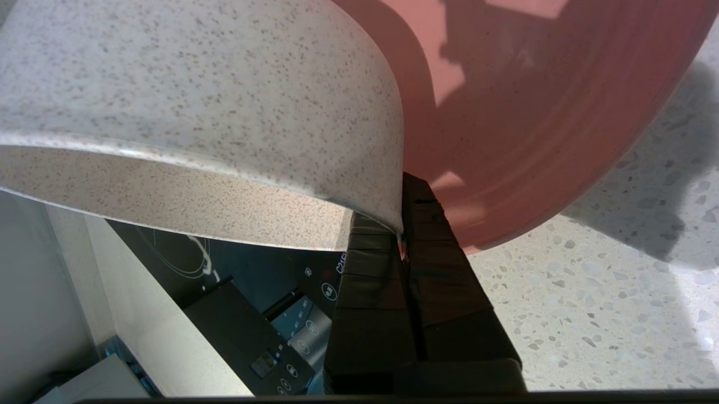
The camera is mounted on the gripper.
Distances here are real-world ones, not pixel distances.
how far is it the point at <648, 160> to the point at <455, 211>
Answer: approx 6.4 centimeters
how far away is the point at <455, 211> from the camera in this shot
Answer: The camera is 14.8 centimeters from the point at <455, 211>.
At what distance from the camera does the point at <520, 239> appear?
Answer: I'd say 14.4 centimeters.
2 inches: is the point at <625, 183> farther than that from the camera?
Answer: Yes
